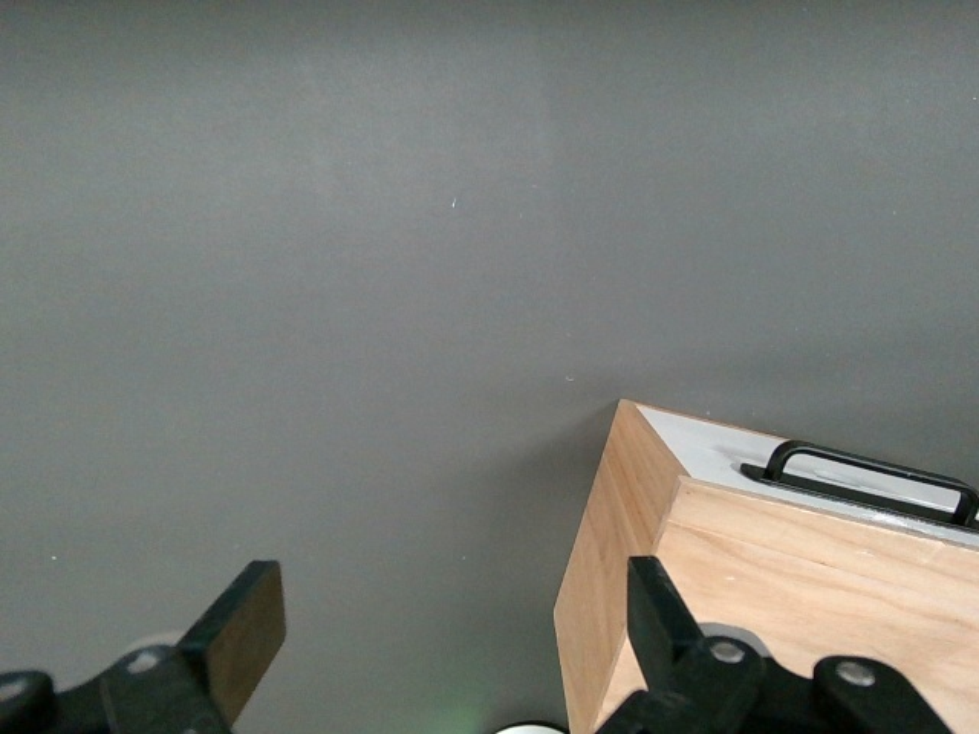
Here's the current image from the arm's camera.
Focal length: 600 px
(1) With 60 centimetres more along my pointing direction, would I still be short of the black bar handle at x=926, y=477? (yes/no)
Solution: No.
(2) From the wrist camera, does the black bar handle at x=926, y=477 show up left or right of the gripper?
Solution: Right.
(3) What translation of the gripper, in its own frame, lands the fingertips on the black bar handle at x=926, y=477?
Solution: 33.7 centimetres to the right, then 4.1 centimetres down, then 27.9 centimetres forward.
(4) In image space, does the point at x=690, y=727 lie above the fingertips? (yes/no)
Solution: No.
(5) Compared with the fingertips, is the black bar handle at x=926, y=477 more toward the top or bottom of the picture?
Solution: Top.
